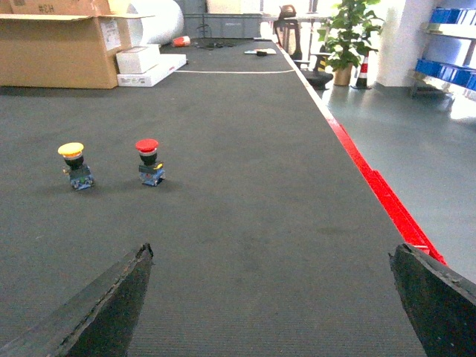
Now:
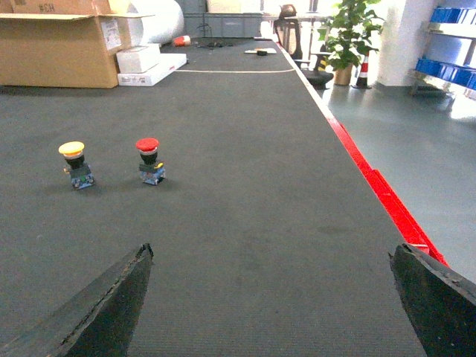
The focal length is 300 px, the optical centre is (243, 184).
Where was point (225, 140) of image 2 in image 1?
[225, 141]
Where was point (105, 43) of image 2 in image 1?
[104, 44]
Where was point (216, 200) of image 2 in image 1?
[215, 201]
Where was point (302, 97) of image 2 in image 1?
[302, 98]
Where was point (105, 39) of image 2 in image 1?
[105, 40]
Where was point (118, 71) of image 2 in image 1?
[118, 72]
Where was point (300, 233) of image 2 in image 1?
[299, 234]
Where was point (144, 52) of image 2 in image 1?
[144, 53]
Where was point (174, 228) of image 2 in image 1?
[173, 229]
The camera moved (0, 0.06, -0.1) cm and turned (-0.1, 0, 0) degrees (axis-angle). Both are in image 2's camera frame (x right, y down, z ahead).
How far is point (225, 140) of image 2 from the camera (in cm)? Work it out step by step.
In image 1: (225, 141)
Lens distortion: small
Corrected for the turn = (225, 141) rotated by (0.1, 0, 0) degrees = (225, 140)
Disparity in x = 225 − 225 = 0 px, too small to triangulate
Estimated depth ≈ 74.1 cm
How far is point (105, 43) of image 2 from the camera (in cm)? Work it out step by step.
In image 1: (104, 44)
Lens distortion: small
Corrected for the turn = (104, 44) rotated by (0.1, 0, 0) degrees = (104, 43)
Disparity in x = 104 − 105 = -1 px, too small to triangulate
Estimated depth ≈ 107.9 cm
